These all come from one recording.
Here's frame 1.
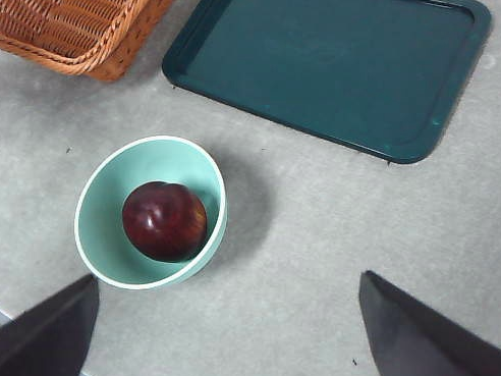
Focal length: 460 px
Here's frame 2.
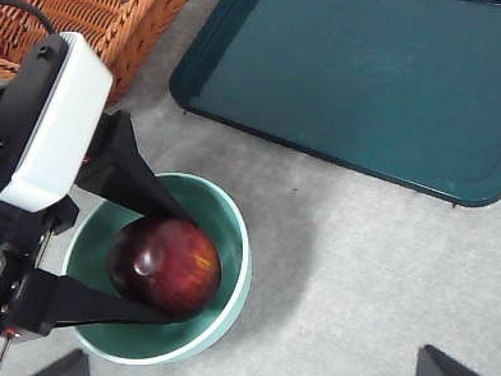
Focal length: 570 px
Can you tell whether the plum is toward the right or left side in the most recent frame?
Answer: Left.
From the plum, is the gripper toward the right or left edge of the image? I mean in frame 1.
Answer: Right.
